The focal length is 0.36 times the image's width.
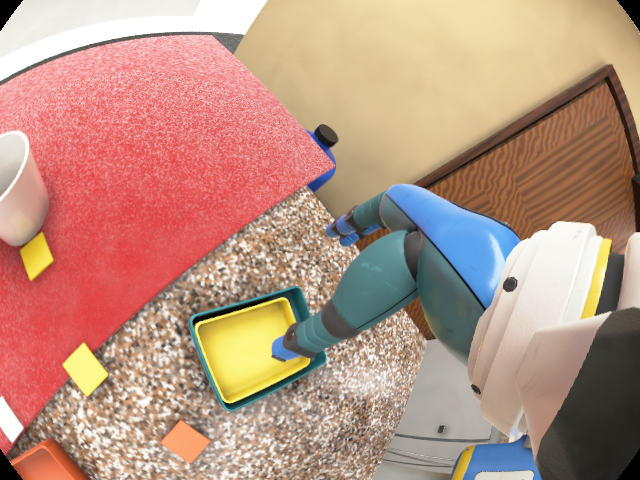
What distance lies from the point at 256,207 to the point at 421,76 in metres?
1.16

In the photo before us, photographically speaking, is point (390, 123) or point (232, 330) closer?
point (232, 330)

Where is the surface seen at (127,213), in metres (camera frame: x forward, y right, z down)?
(0.218, -0.243, -0.033)

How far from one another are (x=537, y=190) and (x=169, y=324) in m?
1.48

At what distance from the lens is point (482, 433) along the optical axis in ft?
2.32

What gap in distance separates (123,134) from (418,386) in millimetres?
1960

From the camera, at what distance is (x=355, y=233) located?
208 mm

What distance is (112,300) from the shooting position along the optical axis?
0.18 m

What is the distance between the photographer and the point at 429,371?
1.40 m

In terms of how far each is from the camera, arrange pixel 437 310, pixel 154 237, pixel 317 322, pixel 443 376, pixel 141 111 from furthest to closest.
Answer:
pixel 443 376 > pixel 141 111 > pixel 154 237 > pixel 317 322 > pixel 437 310

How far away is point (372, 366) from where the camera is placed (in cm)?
38.0

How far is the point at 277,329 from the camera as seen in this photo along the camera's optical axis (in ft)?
0.97

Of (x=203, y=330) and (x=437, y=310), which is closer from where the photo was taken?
(x=437, y=310)

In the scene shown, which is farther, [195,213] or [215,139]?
[215,139]

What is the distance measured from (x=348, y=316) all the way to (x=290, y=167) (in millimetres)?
390

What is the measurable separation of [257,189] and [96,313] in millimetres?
299

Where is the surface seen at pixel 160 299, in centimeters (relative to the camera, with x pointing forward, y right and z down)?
(22.1, -18.9, 7.0)

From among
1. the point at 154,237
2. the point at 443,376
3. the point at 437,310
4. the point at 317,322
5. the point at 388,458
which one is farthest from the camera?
the point at 443,376

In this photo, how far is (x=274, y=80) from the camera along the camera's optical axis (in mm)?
1311

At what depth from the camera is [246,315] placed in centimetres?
27.7

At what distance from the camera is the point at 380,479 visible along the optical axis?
0.45 metres

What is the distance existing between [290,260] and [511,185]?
1.20 meters

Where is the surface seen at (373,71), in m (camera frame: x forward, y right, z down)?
(1.012, 0.296, -0.932)
